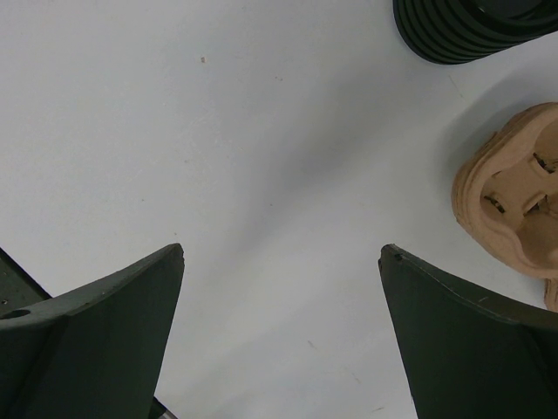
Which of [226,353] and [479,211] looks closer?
[479,211]

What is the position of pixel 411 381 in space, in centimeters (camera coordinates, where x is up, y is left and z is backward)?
(-5.8, -4.4, -11.5)

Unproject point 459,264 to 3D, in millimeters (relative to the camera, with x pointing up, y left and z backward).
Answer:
(-47, -156, -301)

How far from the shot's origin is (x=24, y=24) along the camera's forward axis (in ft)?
0.845

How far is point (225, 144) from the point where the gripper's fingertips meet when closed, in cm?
15.4

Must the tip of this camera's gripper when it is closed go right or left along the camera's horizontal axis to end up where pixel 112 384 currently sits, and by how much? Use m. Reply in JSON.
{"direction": "left", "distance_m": 0.044}

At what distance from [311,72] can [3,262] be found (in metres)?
0.319

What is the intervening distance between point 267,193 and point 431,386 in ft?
0.682

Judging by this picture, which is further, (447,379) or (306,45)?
(306,45)

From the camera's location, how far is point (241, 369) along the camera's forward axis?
1.092 feet

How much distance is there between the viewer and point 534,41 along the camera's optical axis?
0.254 m

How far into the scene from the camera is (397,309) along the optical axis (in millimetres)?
128

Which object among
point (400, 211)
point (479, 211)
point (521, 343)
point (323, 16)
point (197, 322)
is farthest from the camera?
point (197, 322)

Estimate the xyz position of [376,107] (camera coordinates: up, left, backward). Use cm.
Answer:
(8.2, -7.4, -26.9)

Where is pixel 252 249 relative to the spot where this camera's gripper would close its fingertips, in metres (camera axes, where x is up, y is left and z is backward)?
(-0.016, 0.026, -0.151)

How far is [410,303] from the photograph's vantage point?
114 millimetres

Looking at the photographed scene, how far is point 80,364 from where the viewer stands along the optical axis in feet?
0.247

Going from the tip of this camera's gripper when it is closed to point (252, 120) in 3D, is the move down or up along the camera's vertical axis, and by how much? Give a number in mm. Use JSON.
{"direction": "up", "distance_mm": 90}

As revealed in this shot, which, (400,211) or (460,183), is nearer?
(460,183)

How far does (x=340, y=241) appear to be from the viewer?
0.297 meters

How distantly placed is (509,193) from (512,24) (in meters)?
0.132

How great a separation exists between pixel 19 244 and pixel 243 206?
207 mm

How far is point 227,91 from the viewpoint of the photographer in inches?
10.53

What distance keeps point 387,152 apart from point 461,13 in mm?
113

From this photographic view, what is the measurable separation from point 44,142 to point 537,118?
0.363 m

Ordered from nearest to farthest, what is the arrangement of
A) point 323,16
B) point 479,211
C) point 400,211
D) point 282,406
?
point 479,211, point 323,16, point 400,211, point 282,406

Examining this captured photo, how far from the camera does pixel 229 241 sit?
0.981 feet
